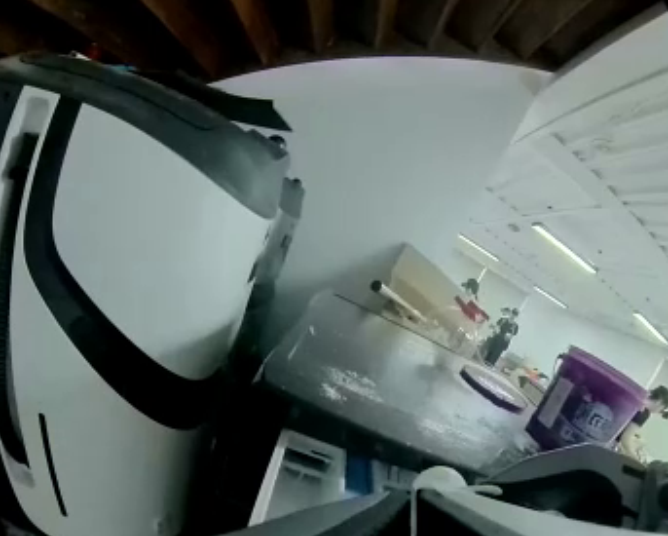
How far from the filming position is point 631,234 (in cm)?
220.5

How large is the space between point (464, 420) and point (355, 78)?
1.720m

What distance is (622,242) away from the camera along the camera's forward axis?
2465mm

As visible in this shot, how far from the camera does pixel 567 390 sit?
13.00 inches

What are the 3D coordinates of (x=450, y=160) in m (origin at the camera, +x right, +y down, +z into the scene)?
(0.625, -0.632, 1.603)

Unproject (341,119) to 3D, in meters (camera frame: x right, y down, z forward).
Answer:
(0.017, -0.786, 1.583)

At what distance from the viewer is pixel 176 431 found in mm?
442

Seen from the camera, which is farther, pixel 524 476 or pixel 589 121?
pixel 589 121

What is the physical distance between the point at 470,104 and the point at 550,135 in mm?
1145

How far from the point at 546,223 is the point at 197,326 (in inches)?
175.62

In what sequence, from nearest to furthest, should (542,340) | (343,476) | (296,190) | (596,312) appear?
(343,476) → (296,190) → (596,312) → (542,340)

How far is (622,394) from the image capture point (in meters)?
0.264

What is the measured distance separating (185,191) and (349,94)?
145.1 cm

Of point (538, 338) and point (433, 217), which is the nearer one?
point (433, 217)

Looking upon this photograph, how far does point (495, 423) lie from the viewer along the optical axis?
344 mm

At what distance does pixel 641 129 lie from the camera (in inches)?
51.25

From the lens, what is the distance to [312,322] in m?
0.445
